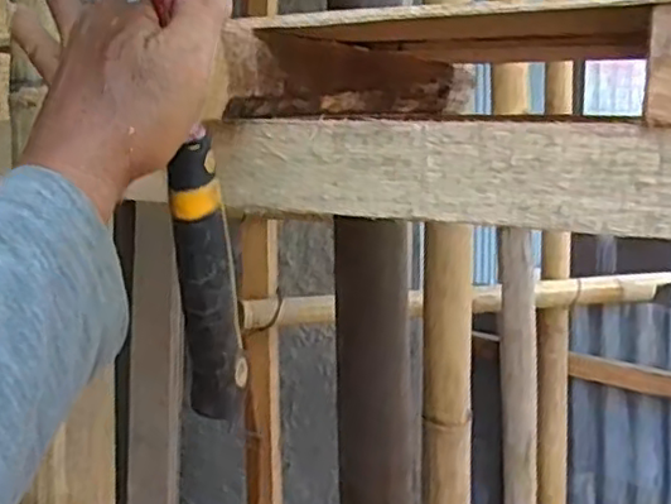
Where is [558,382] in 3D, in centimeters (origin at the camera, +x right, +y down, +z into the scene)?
(58.0, 33.7, 220.2)

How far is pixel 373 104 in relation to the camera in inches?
27.33

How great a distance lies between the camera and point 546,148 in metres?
0.414

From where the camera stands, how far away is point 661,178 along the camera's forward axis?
39.7cm

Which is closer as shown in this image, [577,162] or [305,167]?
[577,162]

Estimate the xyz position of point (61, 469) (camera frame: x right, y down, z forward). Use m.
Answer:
(-0.183, 0.144, 0.504)

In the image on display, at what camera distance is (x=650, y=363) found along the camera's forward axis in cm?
221.8

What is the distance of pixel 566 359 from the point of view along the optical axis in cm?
224.6

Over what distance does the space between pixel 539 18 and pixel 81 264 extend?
45.8cm

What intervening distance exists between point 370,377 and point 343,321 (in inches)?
2.74

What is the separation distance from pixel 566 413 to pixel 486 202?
6.421ft

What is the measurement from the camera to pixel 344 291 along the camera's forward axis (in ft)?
2.985

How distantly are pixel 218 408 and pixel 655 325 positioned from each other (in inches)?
77.91

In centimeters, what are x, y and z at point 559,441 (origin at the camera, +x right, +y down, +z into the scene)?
(58.7, 49.9, 223.9)

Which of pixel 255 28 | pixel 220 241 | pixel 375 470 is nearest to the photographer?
pixel 220 241

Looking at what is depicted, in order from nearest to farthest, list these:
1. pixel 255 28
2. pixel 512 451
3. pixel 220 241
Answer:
pixel 220 241, pixel 255 28, pixel 512 451

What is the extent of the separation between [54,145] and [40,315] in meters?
0.067

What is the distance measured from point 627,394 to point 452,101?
1564mm

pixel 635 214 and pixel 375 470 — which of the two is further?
pixel 375 470

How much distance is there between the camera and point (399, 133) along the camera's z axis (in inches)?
17.48

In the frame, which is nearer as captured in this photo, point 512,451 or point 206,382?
point 206,382

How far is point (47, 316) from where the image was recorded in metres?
0.259

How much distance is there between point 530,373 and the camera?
1.686m
